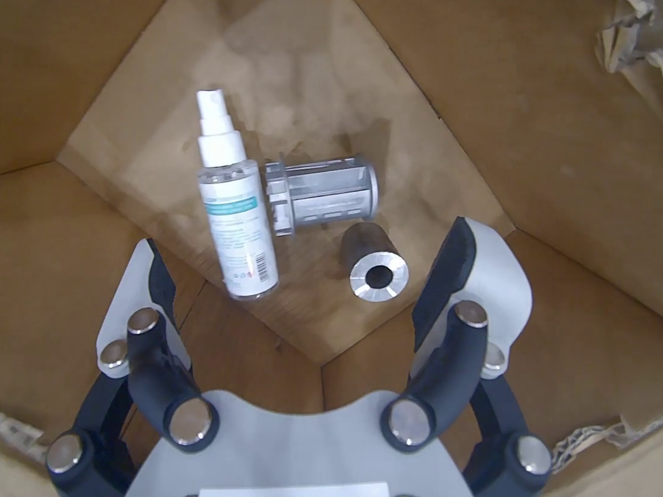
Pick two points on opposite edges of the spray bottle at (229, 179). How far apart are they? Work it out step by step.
True size ~ 13.8 cm
Endpoints: (211, 91), (254, 299)
Size in the image = sqrt((254 - 211)**2 + (299 - 91)**2) = 212 px
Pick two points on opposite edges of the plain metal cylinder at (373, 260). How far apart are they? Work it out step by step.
True size ~ 3.4 cm
Endpoints: (348, 273), (396, 249)
Size in the image = sqrt((396 - 348)**2 + (273 - 249)**2) = 54 px
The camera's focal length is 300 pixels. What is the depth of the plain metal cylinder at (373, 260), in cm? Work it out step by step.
Depth = focal length * true size / size in the image = 300 * 3.4 / 54 = 18.9 cm
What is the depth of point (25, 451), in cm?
10.2
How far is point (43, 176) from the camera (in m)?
0.192
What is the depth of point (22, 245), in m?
0.152
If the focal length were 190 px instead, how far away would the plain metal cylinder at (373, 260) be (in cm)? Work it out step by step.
Depth = focal length * true size / size in the image = 190 * 3.4 / 54 = 12.0 cm
